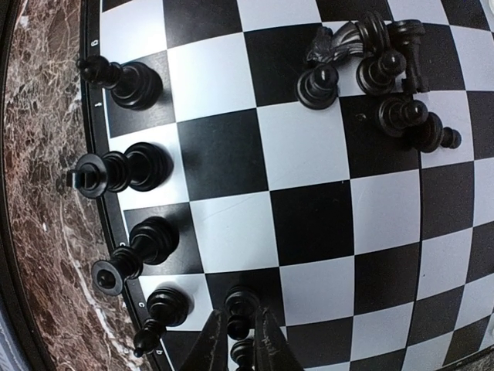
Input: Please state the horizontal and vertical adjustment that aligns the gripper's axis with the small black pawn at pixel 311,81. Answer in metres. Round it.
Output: 0.02m to the right, 0.08m up
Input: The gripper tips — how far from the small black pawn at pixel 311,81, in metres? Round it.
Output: 0.09m
